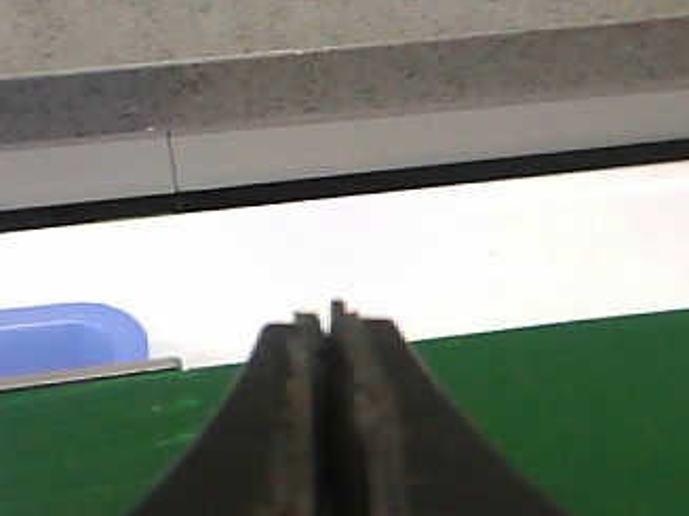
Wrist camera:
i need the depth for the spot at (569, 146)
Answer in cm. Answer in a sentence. Measured from the camera, the spot at (569, 146) is 59.0 cm away.
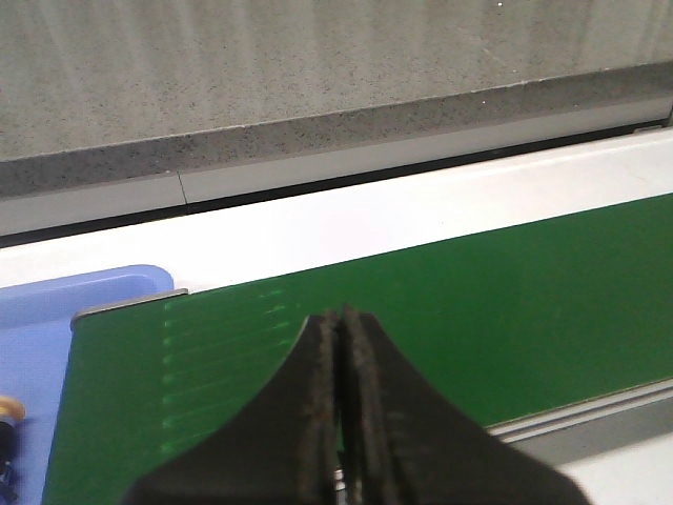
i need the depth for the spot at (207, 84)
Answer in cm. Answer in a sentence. Measured from the camera, the spot at (207, 84) is 58.1 cm away.
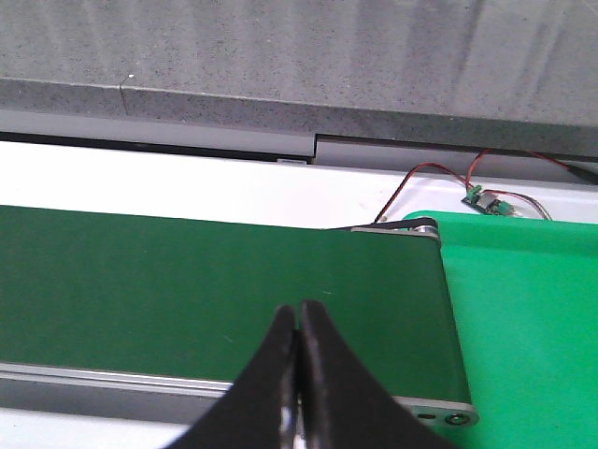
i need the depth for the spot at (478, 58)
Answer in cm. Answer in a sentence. Measured from the camera, the spot at (478, 58) is 62.8 cm away.
